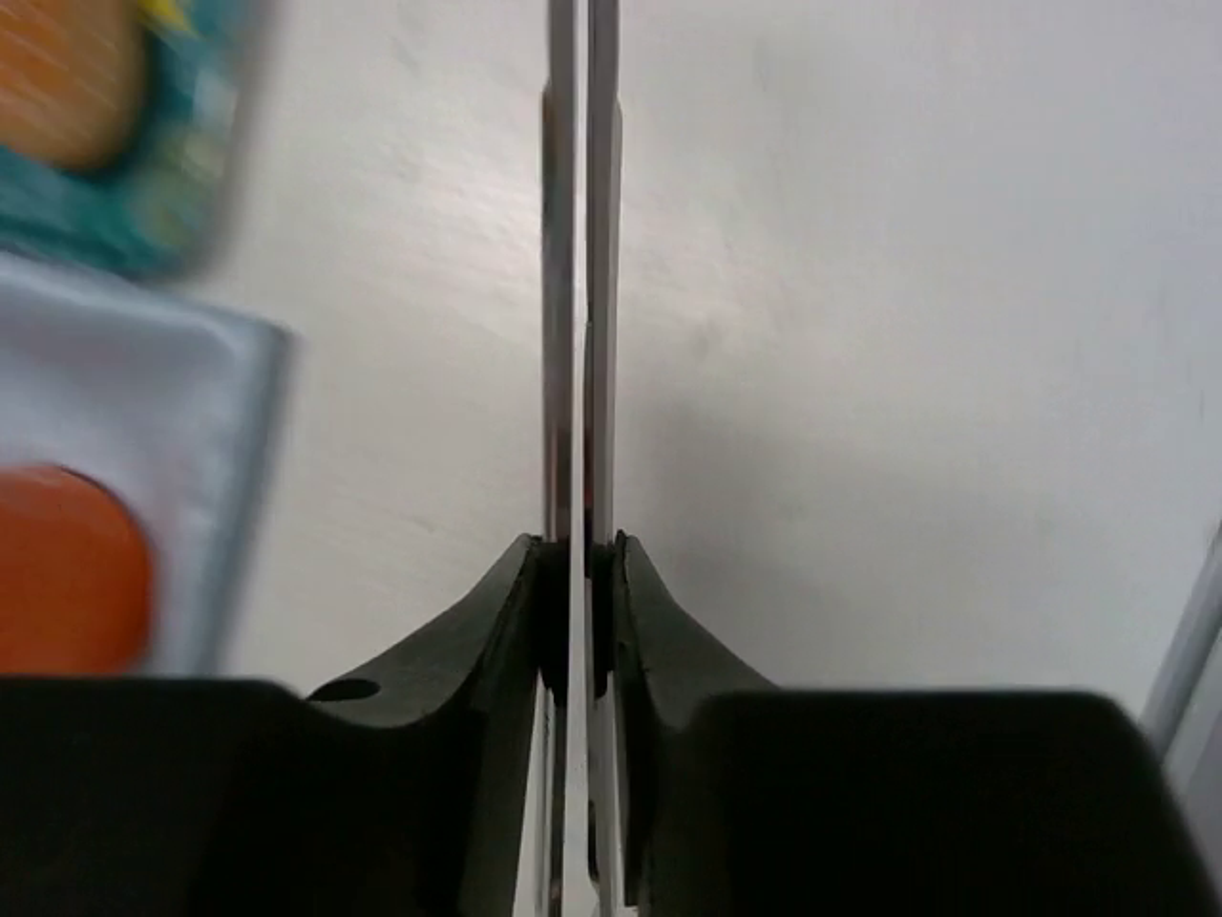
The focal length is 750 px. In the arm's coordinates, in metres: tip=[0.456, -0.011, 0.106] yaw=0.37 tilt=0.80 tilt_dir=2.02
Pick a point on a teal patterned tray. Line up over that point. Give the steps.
Teal patterned tray: at (134, 218)
Spot straight below the gripper: (615, 495)
Error right in the image ≈ -0.157 m
Error up in the image ≈ 0.089 m
Image right, in the arm's axes = (cos(yaw), sin(yaw)) = (cos(0.37), sin(0.37)) = (0.932, 0.362)
Image up, in the arm's axes = (-sin(yaw), cos(yaw)) = (-0.362, 0.932)
Move = error right * image right + error up * image up = -0.157 * (0.932, 0.362) + 0.089 * (-0.362, 0.932) = (-0.179, 0.026) m
Goal = tip + move = (0.456, -0.011) + (-0.179, 0.026) = (0.277, 0.015) m
Distance to move = sqrt((-0.179)^2 + 0.026^2) = 0.181 m
Lined up already (within 0.02 m)? 0.181 >= 0.02, so no
